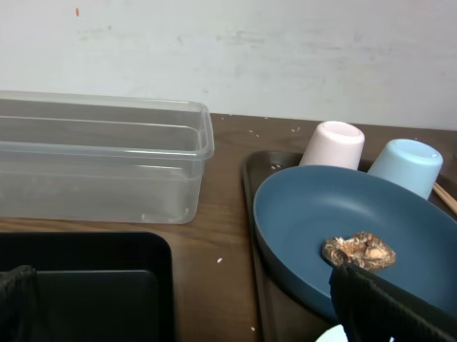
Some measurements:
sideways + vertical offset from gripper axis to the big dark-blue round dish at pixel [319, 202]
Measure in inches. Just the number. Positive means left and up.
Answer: -6.1, -4.7
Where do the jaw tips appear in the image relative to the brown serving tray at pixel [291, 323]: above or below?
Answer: above
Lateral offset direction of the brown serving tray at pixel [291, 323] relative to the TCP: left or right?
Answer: right
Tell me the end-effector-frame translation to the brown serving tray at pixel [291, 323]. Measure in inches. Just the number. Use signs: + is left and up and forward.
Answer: -3.4, -5.9, 4.0
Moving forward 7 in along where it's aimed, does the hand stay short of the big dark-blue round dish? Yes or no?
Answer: yes
